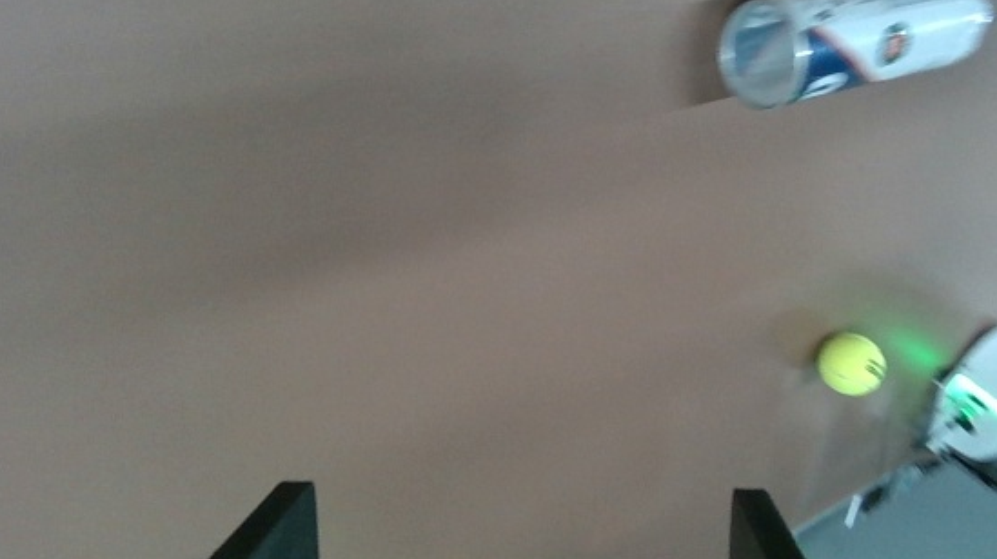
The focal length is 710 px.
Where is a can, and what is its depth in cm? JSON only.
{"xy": [810, 44], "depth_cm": 46.8}
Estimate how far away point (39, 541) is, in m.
0.416
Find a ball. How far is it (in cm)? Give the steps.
Pixel: (850, 363)
Opposite edges: (818, 363), (885, 363)
Size in the image = 885 − 818 = 67 px
Real size ≈ 6.9 cm
Depth = focal length × real size / size in the image = 710 × 6.9 / 67 = 73.1 cm
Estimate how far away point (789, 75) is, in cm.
47.5
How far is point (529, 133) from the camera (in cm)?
45.9
